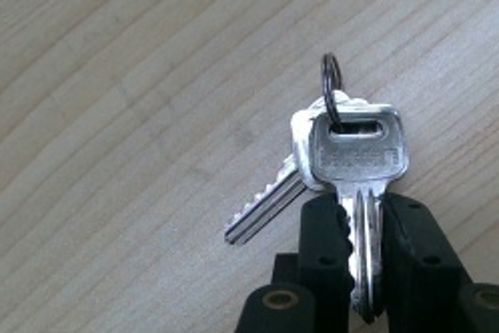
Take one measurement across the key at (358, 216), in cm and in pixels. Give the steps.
Physical span ~ 4.6 cm
Endpoints: (358, 105), (358, 311)
Apparent span = 311 - 105 = 206 px
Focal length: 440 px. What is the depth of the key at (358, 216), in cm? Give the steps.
Distance = focal length * physical span / apparent span = 440 * 4.6 / 206 = 9.8 cm
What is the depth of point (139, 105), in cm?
12.7
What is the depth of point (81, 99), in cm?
12.8
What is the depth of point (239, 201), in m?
0.123
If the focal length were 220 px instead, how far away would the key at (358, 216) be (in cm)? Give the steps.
Distance = focal length * physical span / apparent span = 220 * 4.6 / 206 = 4.9 cm
